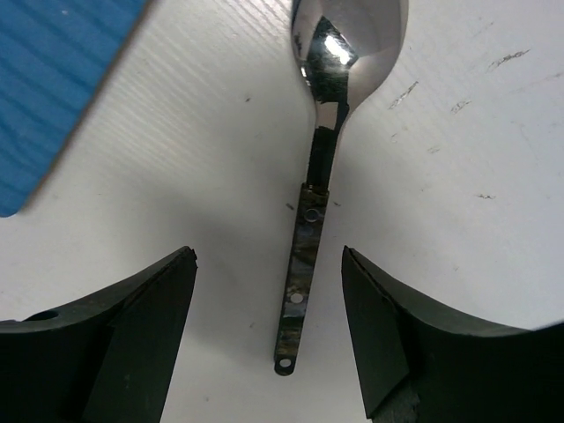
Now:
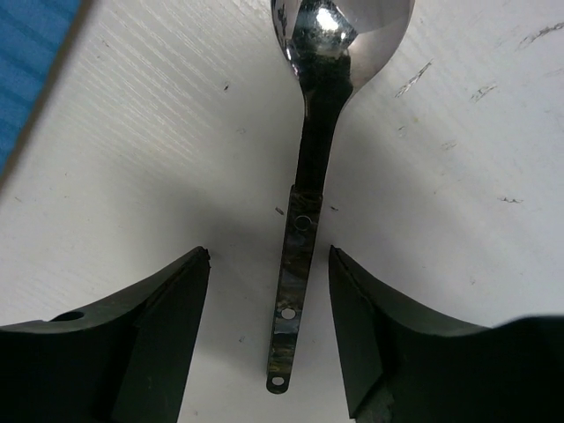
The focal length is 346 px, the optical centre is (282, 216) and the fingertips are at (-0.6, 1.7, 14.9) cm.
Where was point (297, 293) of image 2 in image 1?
[305, 278]
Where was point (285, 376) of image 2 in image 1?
[291, 358]
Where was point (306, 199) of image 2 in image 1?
[315, 194]
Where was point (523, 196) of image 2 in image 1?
[495, 193]
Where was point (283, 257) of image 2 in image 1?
[293, 246]
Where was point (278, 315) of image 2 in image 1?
[287, 299]
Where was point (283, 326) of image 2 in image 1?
[291, 310]
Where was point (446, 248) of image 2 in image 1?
[433, 239]
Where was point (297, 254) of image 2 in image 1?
[306, 243]
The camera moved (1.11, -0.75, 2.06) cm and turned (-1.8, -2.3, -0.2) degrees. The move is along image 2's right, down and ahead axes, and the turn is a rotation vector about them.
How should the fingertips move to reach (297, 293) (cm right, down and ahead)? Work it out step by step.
Match in image 1: (305, 278)
Lens distortion: small
Corrected for the turn = (305, 278) rotated by (1.8, 2.3, 0.2) degrees = (319, 267)
Shift in y = 267 − 293 = -26 px
Pixels from centre = 267 − 216 = 51 px
Depth = (focal length × move down − pixels from centre × move ahead) ÷ shift = (346 × (-0.75) − 51 × 2.06) ÷ (-26) = (-259.5 − 105.06) ÷ (-26) = -364.56 ÷ (-26) = 14.0 cm
Right of the camera = (x − centre x) × depth ÷ focal length = (297 − 282) × 14.0 ÷ 346 = 0.6 cm
Down from the camera = (y − centre y) × depth ÷ focal length = (293 − 216) × 14.0 ÷ 346 = 3.1 cm
From the fingertips = (right, down, depth) − fingertips = (0.6, 3.1, 14.0) − (-0.6, 1.7, 14.9) = (1.2, 1.4, -0.9) cm
Between the fingers? yes
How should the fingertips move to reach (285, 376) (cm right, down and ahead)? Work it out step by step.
Match in image 1: (291, 358)
Lens distortion: small
Corrected for the turn = (291, 358) rotated by (1.8, 2.3, 0.2) degrees = (304, 346)
Shift in y = 346 − 376 = -30 px
Pixels from centre = 346 − 216 = 130 px
Depth = (focal length × move down − pixels from centre × move ahead) ÷ shift = (346 × (-0.75) − 130 × 2.06) ÷ (-30) = (-259.5 − 267.8) ÷ (-30) = -527.3 ÷ (-30) = 17.6 cm
Right of the camera = (x − centre x) × depth ÷ focal length = (285 − 282) × 17.6 ÷ 346 = 0.2 cm
Down from the camera = (y − centre y) × depth ÷ focal length = (376 − 216) × 17.6 ÷ 346 = 8.1 cm
From the fingertips = (right, down, depth) − fingertips = (0.2, 8.1, 17.6) − (-0.6, 1.7, 14.9) = (0.8, 6.4, 2.7) cm
Between the fingers? no
